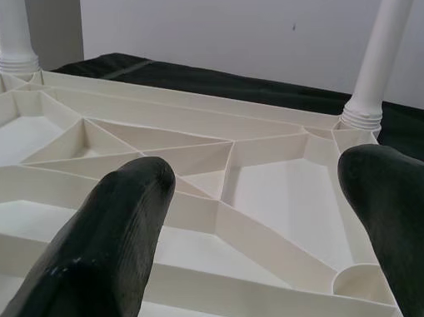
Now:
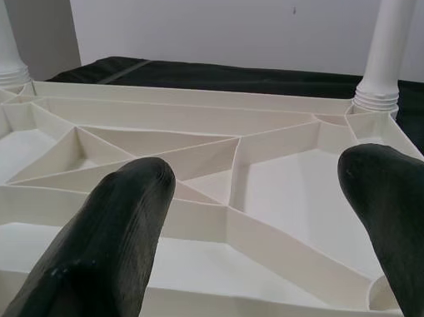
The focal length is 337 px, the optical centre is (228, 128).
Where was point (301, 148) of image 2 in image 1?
[289, 156]
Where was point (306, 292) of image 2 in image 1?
[282, 281]
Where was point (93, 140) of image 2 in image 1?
[98, 131]
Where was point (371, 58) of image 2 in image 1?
[359, 80]
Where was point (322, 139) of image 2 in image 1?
[309, 149]
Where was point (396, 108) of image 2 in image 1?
[379, 128]
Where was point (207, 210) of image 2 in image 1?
[200, 203]
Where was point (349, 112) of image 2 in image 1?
[336, 128]
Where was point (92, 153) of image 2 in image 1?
[96, 144]
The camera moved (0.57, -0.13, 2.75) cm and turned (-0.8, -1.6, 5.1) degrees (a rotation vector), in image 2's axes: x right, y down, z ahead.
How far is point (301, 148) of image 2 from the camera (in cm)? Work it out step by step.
Match in image 1: (289, 156)
Lens distortion: small
Corrected for the turn = (289, 156) rotated by (0.8, 1.6, -5.1) degrees = (301, 145)
Disparity in y = 145 − 148 = -3 px, too small to triangulate
Depth ≈ 32.3 cm
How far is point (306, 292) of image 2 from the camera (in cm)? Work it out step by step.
Match in image 1: (282, 281)
Lens distortion: small
Corrected for the turn = (282, 281) rotated by (0.8, 1.6, -5.1) degrees = (305, 270)
Disparity in y = 270 − 292 = -22 px
Pixels from centre = 270 − 128 = 142 px
Depth = (focal length × move down − pixels from centre × move ahead) / disparity = (337 × (-0.13) − 142 × 2.75) / (-22) = (-43.81 − 390.5) / (-22) = -434.31 / (-22) = 19.7 cm
